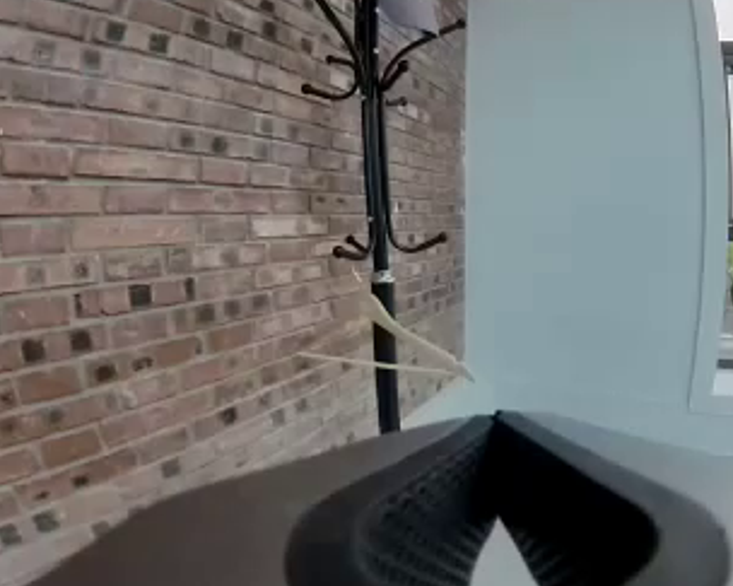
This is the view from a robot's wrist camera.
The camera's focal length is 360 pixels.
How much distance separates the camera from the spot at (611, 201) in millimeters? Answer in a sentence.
From where the picture was taken, the spot at (611, 201) is about 1205 millimeters away.
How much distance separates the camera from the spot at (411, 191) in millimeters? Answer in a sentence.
From where the picture was taken, the spot at (411, 191) is about 1324 millimeters away.
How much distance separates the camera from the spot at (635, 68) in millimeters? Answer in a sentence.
From where the picture was taken, the spot at (635, 68) is about 1009 millimeters away.
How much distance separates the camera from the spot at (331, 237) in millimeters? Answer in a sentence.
From where the picture was taken, the spot at (331, 237) is about 1067 millimeters away.
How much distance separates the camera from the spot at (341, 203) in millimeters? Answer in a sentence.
From where the picture was taken, the spot at (341, 203) is about 1076 millimeters away.
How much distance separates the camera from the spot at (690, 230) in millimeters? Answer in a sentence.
From where the picture was taken, the spot at (690, 230) is about 1015 millimeters away.
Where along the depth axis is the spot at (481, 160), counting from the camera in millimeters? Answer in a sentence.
The camera's distance to the spot at (481, 160) comes out to 1557 millimeters.
